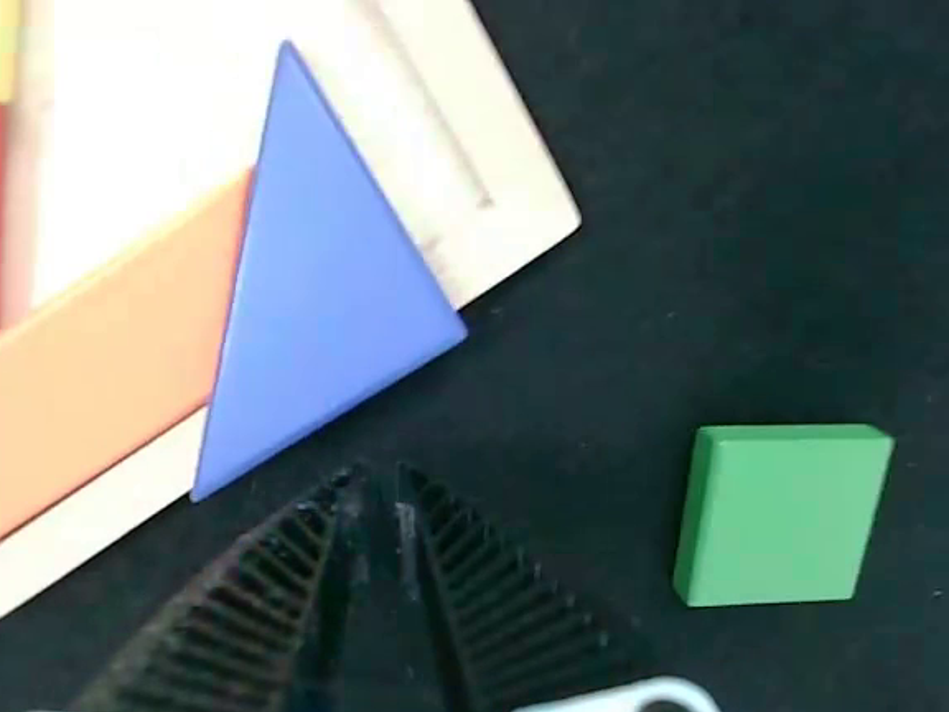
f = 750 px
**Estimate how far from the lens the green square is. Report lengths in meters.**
Roughly 0.142m.

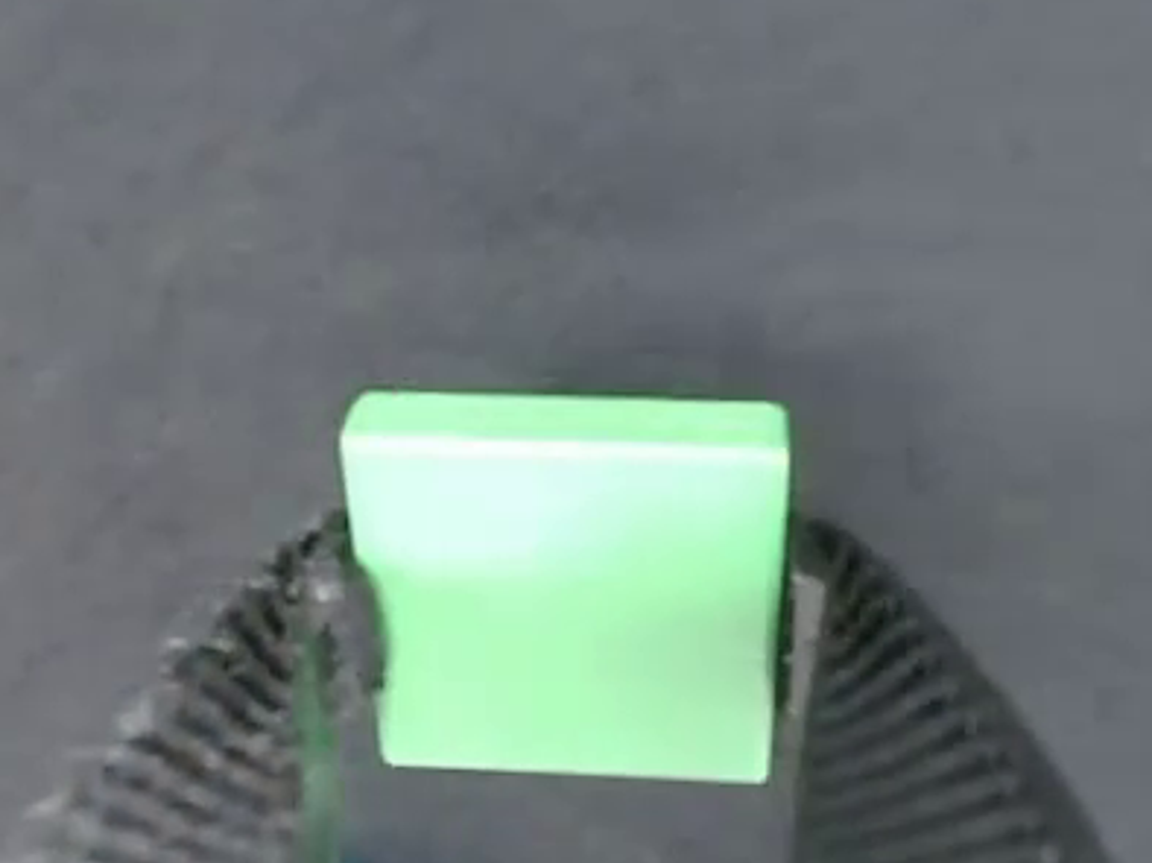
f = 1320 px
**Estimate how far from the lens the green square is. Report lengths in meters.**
Roughly 0.121m.

